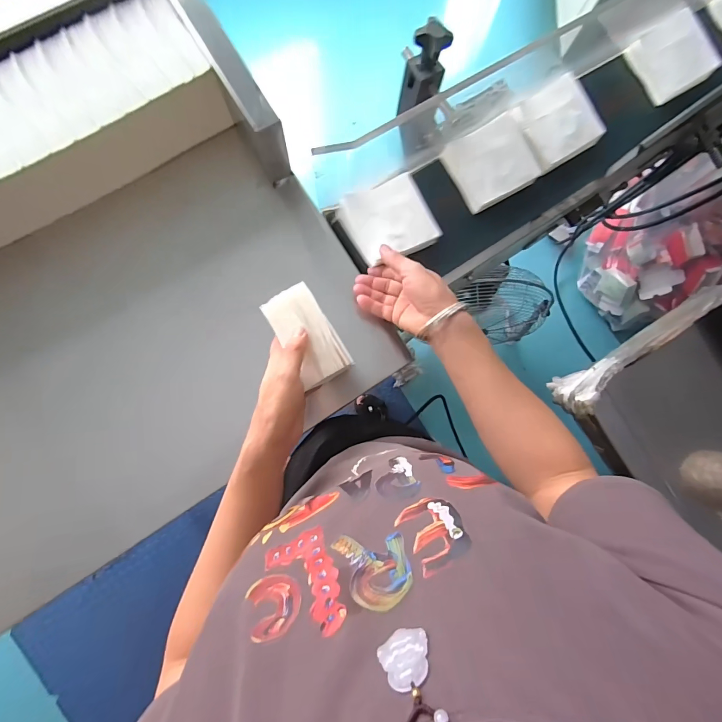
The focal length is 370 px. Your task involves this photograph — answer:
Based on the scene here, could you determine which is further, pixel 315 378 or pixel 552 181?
pixel 552 181

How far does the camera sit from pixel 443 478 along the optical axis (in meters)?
0.26

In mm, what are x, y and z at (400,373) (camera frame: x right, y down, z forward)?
(138, 46, 1223)

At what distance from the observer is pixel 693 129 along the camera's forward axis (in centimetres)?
54.5

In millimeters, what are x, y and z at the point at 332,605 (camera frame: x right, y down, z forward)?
(-16, 143, 210)

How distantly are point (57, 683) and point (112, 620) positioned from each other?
21.6cm

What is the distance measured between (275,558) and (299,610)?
44 millimetres

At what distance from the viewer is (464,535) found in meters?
0.21

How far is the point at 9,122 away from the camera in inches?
15.48

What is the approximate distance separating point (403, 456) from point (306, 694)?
154mm

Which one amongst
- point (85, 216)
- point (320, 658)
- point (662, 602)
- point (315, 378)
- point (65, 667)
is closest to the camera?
point (662, 602)

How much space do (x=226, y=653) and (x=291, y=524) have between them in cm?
8.1

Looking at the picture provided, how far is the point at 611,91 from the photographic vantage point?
23.08 inches

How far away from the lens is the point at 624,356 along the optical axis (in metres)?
0.47

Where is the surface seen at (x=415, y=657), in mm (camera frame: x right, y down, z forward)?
(26, 141, 168)

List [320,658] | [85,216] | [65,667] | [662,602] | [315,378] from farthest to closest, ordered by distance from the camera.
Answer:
1. [65,667]
2. [85,216]
3. [315,378]
4. [320,658]
5. [662,602]

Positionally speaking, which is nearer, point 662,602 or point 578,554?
point 662,602

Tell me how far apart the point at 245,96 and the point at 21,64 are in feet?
0.73

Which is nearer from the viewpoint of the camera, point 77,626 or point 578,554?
point 578,554

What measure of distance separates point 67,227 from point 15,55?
19.6 centimetres

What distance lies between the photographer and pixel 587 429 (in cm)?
47.4

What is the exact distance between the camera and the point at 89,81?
0.41 meters

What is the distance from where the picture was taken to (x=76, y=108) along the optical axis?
0.40 metres
